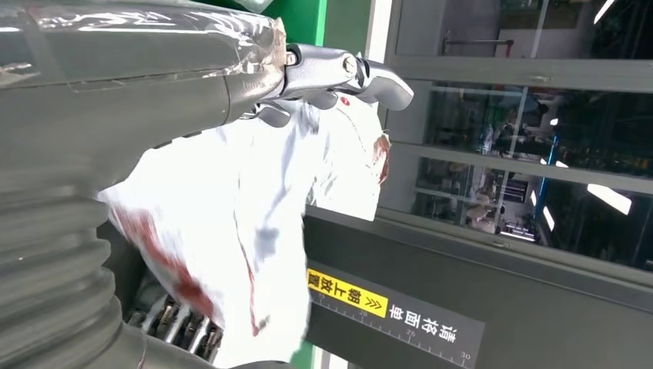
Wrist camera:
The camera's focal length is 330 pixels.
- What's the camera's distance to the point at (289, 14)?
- roughly 37.5 cm
